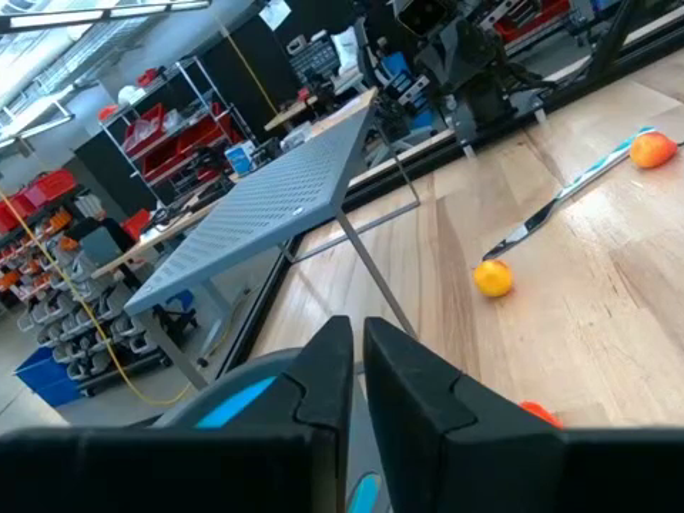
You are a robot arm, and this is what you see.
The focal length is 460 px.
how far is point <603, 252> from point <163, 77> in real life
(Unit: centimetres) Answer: 511.0 centimetres
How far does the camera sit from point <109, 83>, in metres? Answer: 4.810 metres
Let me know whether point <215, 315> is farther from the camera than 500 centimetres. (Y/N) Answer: N
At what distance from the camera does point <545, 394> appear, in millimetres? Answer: 295 millimetres
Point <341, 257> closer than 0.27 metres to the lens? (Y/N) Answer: N
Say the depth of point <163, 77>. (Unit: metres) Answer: 4.671 metres
